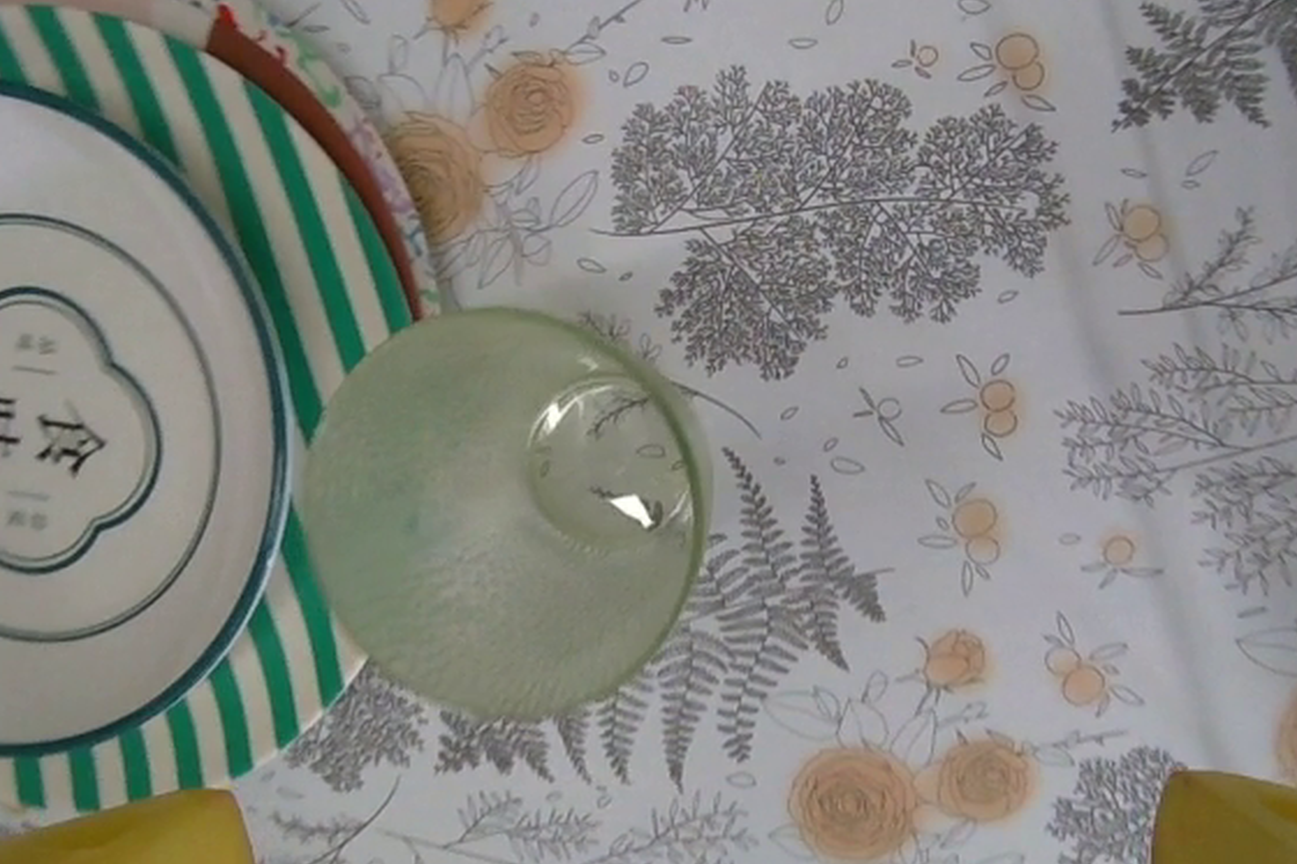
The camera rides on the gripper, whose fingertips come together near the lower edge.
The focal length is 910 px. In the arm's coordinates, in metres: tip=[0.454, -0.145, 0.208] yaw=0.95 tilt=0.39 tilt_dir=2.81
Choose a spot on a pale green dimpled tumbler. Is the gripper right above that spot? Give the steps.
Pale green dimpled tumbler: at (563, 469)
Going straight down, the gripper lands at: (759, 554)
Error right in the picture: about -0.061 m
Error up in the picture: about 0.027 m
Picture right, in the arm's axes = (cos(yaw), sin(yaw)) = (cos(0.95), sin(0.95)) = (0.582, 0.813)
Picture up, in the arm's axes = (-sin(yaw), cos(yaw)) = (-0.813, 0.582)
Move = error right * picture right + error up * picture up = -0.061 * (0.582, 0.813) + 0.027 * (-0.813, 0.582) = (-0.057, -0.034) m
Goal = tip + move = (0.454, -0.145) + (-0.057, -0.034) = (0.397, -0.179) m
Distance to move = sqrt((-0.057)^2 + (-0.034)^2) = 0.066 m
Lined up (within 0.02 m)? 0.066 >= 0.02, so no
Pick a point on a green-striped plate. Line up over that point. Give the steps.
Green-striped plate: at (269, 186)
Going straight down, the gripper lands at: (759, 554)
Error right in the picture: about -0.144 m
Error up in the picture: about 0.114 m
Picture right, in the arm's axes = (cos(yaw), sin(yaw)) = (cos(0.95), sin(0.95)) = (0.582, 0.813)
Picture up, in the arm's axes = (-sin(yaw), cos(yaw)) = (-0.813, 0.582)
Move = error right * picture right + error up * picture up = -0.144 * (0.582, 0.813) + 0.114 * (-0.813, 0.582) = (-0.176, -0.051) m
Goal = tip + move = (0.454, -0.145) + (-0.176, -0.051) = (0.278, -0.196) m
Distance to move = sqrt((-0.176)^2 + (-0.051)^2) = 0.183 m
Lined up before moving (within 0.02 m)? 0.183 >= 0.02, so no
